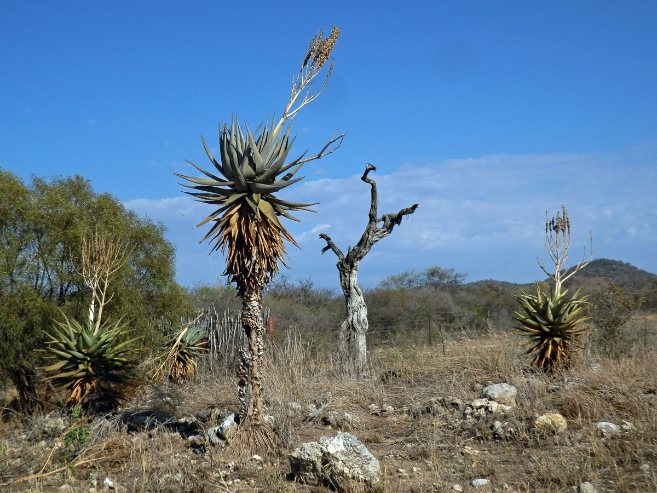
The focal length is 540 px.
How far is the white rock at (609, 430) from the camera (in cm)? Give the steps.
Edges: (596, 428), (620, 428)
Actual size ≈ 28.3 cm
Size in pixels = 620 - 596 = 24 px
Distance = focal length * actual size / size in pixels = 540 * 28.3 / 24 = 636.8 cm
